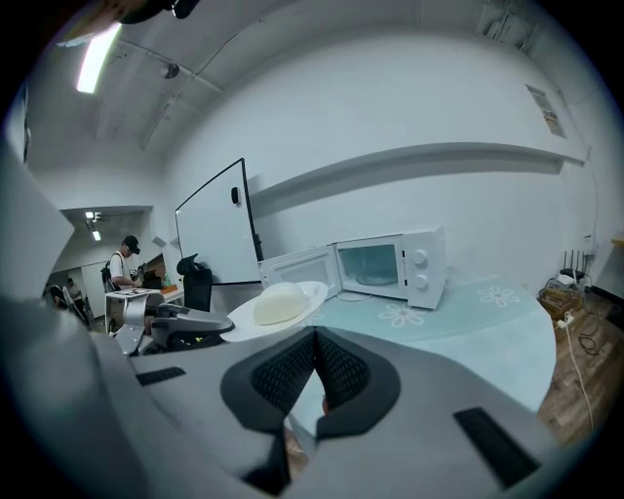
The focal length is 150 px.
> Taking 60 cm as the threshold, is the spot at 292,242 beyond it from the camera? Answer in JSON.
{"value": true}
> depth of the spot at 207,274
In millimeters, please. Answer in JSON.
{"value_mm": 1102}
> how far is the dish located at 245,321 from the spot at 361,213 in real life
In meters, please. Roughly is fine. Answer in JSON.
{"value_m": 1.00}
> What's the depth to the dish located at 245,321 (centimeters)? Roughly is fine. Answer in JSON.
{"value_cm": 19}
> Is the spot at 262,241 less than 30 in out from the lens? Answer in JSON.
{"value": false}
